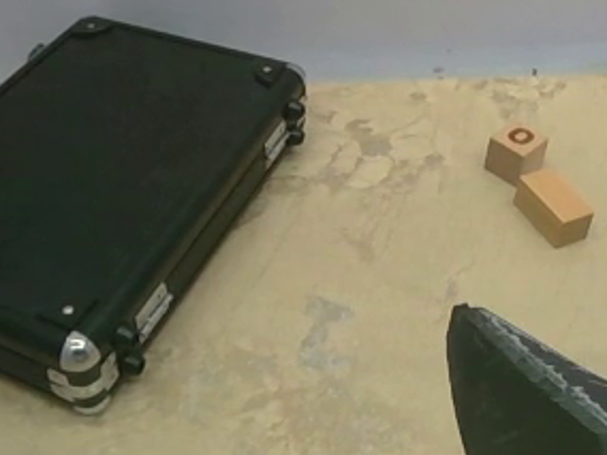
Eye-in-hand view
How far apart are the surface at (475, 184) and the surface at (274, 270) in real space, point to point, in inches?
6.6 inches
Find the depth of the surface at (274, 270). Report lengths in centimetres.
55.3 centimetres
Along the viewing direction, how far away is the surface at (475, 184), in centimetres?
61.3 centimetres
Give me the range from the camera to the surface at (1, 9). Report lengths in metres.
0.680 metres
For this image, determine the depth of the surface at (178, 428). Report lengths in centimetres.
46.9 centimetres
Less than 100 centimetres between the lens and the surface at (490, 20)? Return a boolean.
true
